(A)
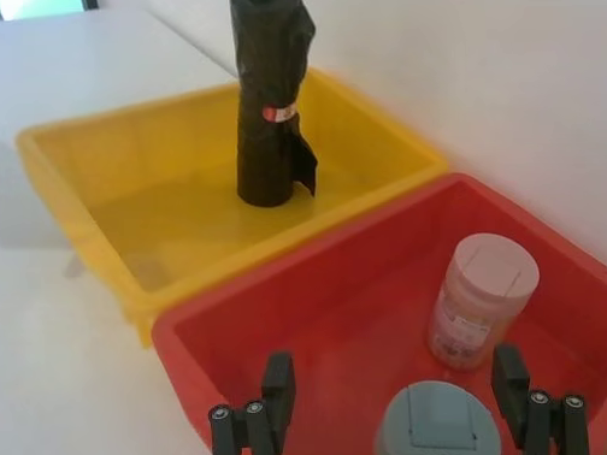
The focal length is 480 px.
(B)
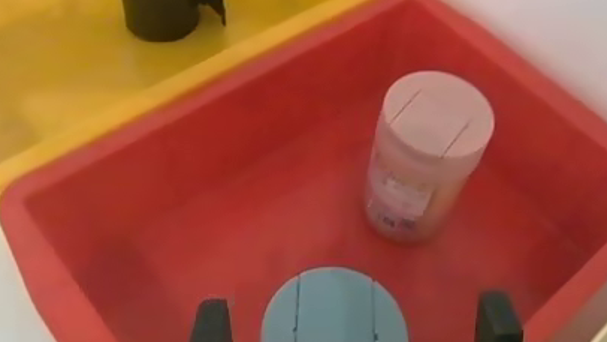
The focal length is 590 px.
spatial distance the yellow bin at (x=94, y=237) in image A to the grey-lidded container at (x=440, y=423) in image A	19.9 cm.
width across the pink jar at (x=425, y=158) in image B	4.6 cm.
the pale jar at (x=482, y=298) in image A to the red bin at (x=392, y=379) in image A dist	8.3 cm.
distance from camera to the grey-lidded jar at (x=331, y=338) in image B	19.4 cm.
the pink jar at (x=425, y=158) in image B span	8.7 cm.
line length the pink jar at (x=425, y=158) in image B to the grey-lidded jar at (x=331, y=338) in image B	9.1 cm.
